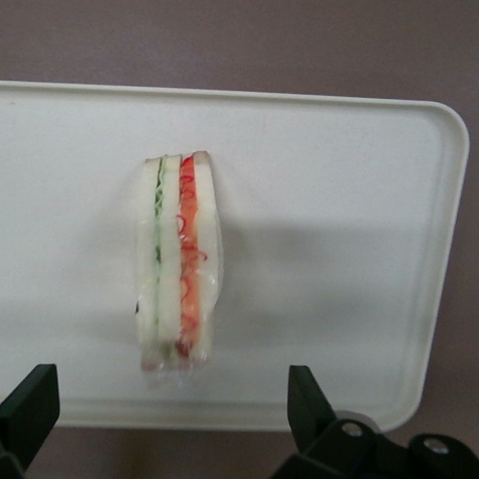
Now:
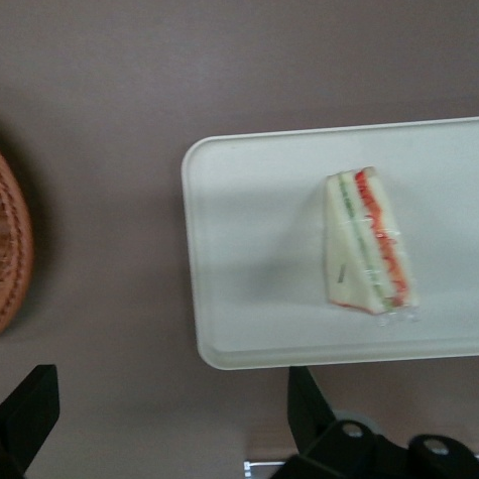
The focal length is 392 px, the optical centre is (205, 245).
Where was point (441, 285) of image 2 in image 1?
[305, 330]
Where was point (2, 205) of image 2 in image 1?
out of view
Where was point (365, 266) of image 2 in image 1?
[152, 289]
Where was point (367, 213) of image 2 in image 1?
[179, 212]
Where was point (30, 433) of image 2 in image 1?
on the gripper
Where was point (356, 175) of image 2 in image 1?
[183, 162]
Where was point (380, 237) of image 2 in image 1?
[187, 248]
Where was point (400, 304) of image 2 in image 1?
[186, 352]
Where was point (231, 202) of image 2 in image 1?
[9, 182]
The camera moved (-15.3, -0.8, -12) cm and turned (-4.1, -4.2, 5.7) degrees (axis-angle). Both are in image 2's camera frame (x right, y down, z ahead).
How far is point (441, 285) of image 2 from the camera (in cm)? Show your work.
Same point in image 1: (305, 330)
Lens distortion: small
Corrected for the turn = (305, 330) rotated by (4.1, 4.2, -5.7) degrees = (342, 291)
Parallax in x = 342 − 441 = -99 px
Pixels from centre = 342 − 205 = 137 px
Depth = (focal length × move right − pixels from centre × move ahead) / parallax = (392 × (-15.3) − 137 × (-12)) / (-99) = (-5997.6 − (-1644)) / (-99) = -4353.6 / (-99) = 44.0 cm
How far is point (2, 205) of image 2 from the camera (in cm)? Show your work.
Same point in image 1: out of view, so can't triangulate
Estimated depth ≈ 40.2 cm
